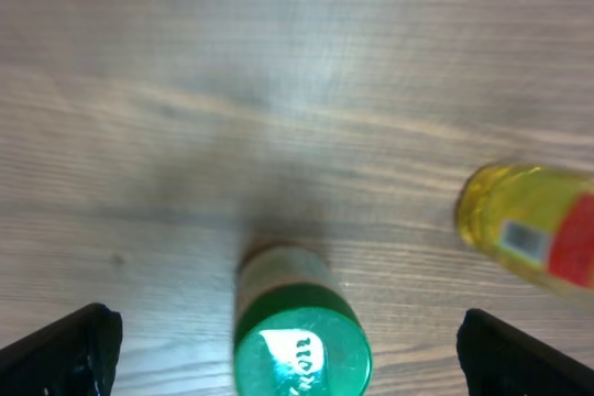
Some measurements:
Would the bottle at (x=542, y=218) survive a crop that discards everything to the right of the gripper? -> No
Is a small rightward camera yaw a good way to centre the bottle at (x=542, y=218)? -> Yes
To drag a selection box from the center of the barcode label at (x=523, y=240) to the center of the green-lidded jar at (x=300, y=342) in top-origin pixel coordinates, would the y displacement be positive or negative? -> Positive
Looking through the wrist camera, on which side of the gripper would you find the barcode label at (x=523, y=240): left or right? -> Right
If the items were listed from top to bottom as they appear in the image, would the bottle at (x=542, y=218) come after the green-lidded jar at (x=300, y=342)? -> No
To put a marker next to the green-lidded jar at (x=300, y=342) on the side nearest the barcode label at (x=523, y=240), should it go on the left or right of the green-lidded jar at (x=300, y=342) in the photo? -> Right
